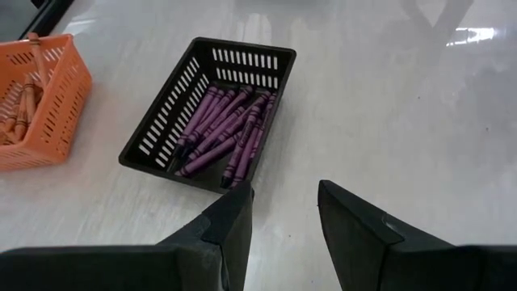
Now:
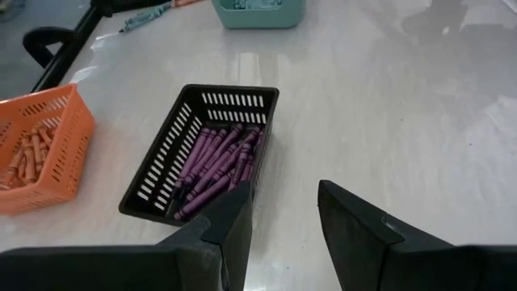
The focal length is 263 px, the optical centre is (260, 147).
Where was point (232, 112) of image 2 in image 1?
[242, 73]
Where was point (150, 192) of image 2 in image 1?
[152, 147]
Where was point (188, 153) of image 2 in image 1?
[193, 112]
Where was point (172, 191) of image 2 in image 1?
[174, 148]
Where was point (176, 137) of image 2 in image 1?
[182, 92]
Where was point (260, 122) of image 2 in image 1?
[271, 86]
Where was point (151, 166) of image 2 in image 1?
[154, 120]
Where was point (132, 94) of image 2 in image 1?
[134, 45]
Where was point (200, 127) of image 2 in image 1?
[207, 85]
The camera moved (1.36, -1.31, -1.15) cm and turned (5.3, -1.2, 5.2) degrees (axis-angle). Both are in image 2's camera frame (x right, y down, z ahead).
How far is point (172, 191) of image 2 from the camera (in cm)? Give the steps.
Match in image 1: (174, 148)
Lens distortion: small
With the camera's turn undone = (174, 148) rotated by (-5.3, 1.2, -5.2) degrees = (181, 180)
Disparity in y = 180 - 191 = -11 px
Pixels from centre = 180 - 147 = 33 px
Depth = (focal length × move down - pixels from centre × move ahead) / disparity = (263 × (-1.31) - 33 × (-1.15)) / (-11) = (-344.53 - (-37.95)) / (-11) = -306.58 / (-11) = 27.9 cm
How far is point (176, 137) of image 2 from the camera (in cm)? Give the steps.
Match in image 1: (182, 92)
Lens distortion: small
With the camera's turn undone = (182, 92) rotated by (-5.3, 1.2, -5.2) degrees = (185, 124)
Disparity in y = 124 - 137 = -13 px
Pixels from centre = 124 - 147 = -23 px
Depth = (focal length × move down - pixels from centre × move ahead) / disparity = (263 × (-1.31) - (-23) × (-1.15)) / (-13) = (-344.53 - 26.45) / (-13) = -370.98 / (-13) = 28.5 cm
